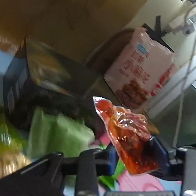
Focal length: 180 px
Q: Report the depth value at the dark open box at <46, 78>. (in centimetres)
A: 21.7 cm.
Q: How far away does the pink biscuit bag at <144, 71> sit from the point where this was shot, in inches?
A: 19.0 in.
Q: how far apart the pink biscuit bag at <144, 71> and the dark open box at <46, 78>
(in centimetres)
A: 33.3 cm.
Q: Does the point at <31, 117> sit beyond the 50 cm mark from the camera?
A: No.
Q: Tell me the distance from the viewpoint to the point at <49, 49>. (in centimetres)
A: 29.6 cm.
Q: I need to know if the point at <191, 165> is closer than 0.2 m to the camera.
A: Yes.
